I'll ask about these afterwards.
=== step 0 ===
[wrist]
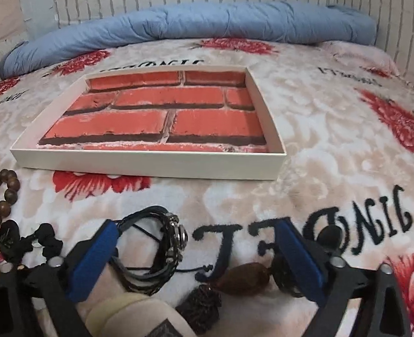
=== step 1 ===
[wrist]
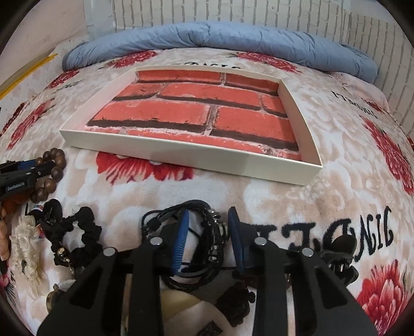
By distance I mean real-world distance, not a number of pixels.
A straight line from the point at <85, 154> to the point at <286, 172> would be 241mm long.
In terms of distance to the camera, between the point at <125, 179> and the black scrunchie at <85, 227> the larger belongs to the point at <125, 179>.
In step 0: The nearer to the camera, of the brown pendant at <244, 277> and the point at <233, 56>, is the brown pendant at <244, 277>.
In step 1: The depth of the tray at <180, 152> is 143mm.
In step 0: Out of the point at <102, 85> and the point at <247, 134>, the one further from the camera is the point at <102, 85>.
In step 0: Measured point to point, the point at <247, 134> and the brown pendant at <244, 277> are 167mm apart.
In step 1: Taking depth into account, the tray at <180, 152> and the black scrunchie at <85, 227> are 111mm apart.
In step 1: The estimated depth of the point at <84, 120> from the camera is 195mm.
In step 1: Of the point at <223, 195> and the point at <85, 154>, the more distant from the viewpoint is the point at <85, 154>.
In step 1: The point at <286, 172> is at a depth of 136mm.
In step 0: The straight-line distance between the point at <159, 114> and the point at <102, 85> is 187mm.
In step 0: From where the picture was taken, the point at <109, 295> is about 110mm away.
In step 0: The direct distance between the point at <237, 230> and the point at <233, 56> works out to 435mm.
